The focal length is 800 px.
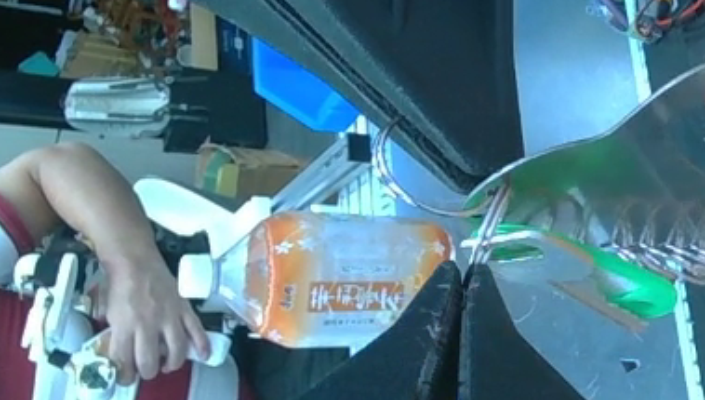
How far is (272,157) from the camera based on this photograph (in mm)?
2802

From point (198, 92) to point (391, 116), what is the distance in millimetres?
4140

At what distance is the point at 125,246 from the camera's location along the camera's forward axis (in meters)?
0.959

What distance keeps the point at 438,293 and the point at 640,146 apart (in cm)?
5.0

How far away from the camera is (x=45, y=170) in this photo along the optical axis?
106.6 centimetres

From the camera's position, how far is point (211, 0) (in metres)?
0.176

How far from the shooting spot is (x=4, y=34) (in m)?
4.639

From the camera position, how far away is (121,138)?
156.76 inches

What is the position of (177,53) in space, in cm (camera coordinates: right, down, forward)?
(-93.7, -81.7, 462.4)

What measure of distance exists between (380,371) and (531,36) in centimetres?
50.9

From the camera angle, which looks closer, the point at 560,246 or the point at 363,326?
the point at 560,246

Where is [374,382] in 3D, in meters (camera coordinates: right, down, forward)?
(0.003, 0.020, 0.088)

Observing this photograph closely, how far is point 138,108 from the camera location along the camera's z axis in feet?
13.354

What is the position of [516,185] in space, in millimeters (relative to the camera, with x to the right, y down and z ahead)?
(31, -3, 146)

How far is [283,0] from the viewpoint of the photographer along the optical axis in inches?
6.52

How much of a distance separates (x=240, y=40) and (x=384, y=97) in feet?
15.021

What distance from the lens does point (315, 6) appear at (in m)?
0.154

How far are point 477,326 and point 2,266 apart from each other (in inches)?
39.29

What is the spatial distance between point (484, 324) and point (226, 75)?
4281 mm
